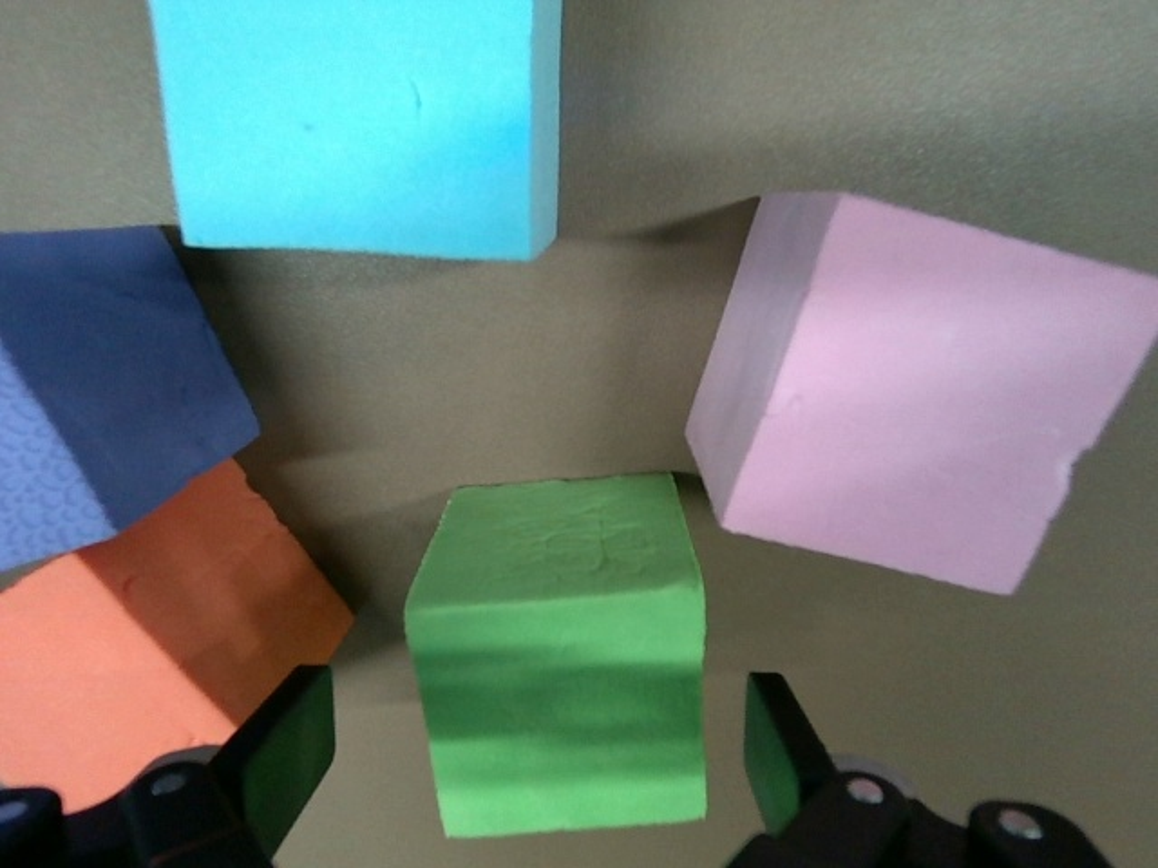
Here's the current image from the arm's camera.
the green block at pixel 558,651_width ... 2 inches
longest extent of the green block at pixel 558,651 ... 3 inches
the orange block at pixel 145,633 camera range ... 6 inches
